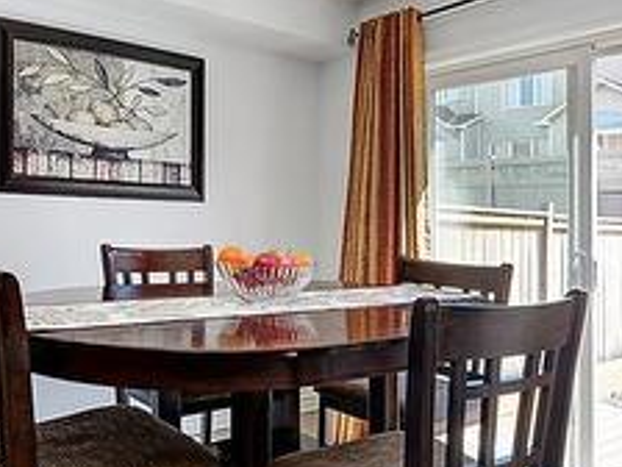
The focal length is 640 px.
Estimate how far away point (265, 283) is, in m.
1.97
